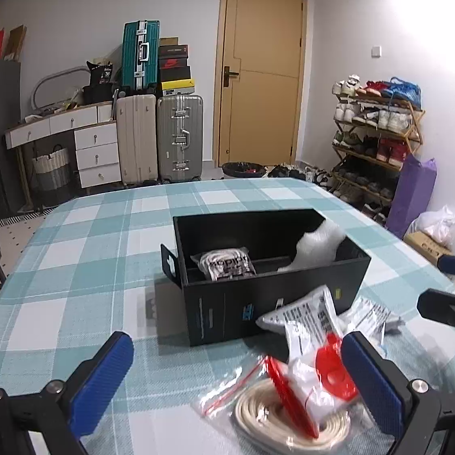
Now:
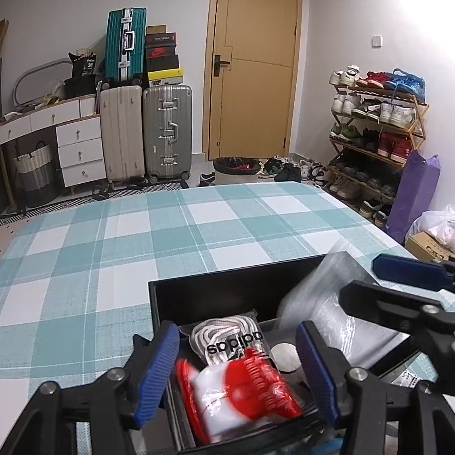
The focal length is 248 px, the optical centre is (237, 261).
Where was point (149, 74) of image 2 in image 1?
[163, 83]
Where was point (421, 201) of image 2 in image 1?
[417, 202]
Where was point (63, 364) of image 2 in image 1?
[98, 287]
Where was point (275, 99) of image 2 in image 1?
[282, 109]
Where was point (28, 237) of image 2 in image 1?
[63, 213]
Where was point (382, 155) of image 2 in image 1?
[380, 159]
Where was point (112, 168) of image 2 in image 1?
[126, 171]
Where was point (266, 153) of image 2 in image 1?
[273, 161]
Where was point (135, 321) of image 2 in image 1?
[157, 260]
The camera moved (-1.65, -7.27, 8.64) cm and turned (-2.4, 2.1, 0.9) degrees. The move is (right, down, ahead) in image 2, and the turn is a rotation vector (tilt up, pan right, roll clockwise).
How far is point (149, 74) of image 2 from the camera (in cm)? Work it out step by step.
Match in image 1: (163, 83)
Lens distortion: too large to triangulate
Estimated depth ≈ 129.8 cm
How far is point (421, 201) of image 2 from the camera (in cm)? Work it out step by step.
Match in image 1: (417, 202)
Lens distortion: too large to triangulate
Estimated depth ≈ 108.9 cm
